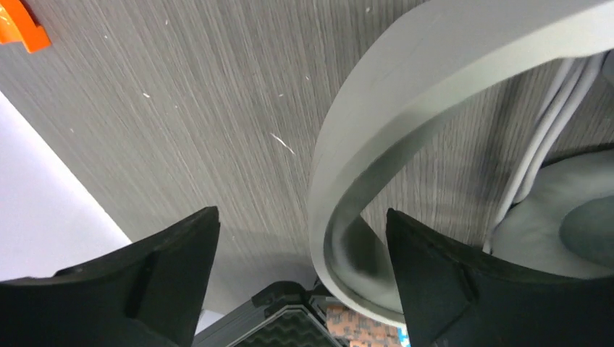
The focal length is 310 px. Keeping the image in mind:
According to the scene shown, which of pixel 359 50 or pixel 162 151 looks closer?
pixel 359 50

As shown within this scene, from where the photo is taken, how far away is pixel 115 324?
0.215 ft

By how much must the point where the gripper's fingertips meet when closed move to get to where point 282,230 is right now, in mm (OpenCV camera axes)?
(-23, 39, 177)

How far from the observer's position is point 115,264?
0.078 m

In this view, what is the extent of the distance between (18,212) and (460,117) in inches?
19.47

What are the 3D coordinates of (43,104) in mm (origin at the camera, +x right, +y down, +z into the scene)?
(-273, -74, 321)

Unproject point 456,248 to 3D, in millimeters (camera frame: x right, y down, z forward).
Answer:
(44, 21, 91)

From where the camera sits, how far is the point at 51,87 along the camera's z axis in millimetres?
296

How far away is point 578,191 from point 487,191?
47 millimetres

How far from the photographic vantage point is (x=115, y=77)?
10.11 inches

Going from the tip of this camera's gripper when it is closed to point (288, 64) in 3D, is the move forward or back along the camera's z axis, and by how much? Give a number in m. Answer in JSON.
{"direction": "forward", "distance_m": 0.046}

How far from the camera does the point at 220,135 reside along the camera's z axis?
0.854 feet

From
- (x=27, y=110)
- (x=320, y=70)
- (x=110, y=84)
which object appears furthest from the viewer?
(x=27, y=110)

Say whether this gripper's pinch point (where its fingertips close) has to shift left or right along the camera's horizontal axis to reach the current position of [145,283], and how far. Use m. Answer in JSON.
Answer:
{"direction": "left", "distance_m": 0.038}

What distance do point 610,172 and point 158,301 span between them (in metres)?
0.224

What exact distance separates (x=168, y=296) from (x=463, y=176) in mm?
188

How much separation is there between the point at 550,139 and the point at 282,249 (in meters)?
0.265

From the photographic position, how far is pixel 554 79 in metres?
0.151

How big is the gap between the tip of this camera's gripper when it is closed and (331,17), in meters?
0.106

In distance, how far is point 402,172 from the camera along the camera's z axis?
22.2cm

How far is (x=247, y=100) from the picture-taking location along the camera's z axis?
0.225 meters

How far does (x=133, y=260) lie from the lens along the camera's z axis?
0.263ft

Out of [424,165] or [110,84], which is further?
[110,84]

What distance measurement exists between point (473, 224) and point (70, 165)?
45.7 cm

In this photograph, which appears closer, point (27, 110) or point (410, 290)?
point (410, 290)

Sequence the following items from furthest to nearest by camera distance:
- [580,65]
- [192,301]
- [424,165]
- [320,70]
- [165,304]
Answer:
[424,165] > [320,70] > [580,65] > [192,301] > [165,304]

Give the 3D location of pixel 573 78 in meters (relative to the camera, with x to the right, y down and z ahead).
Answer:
(0.128, -0.047, 0.148)
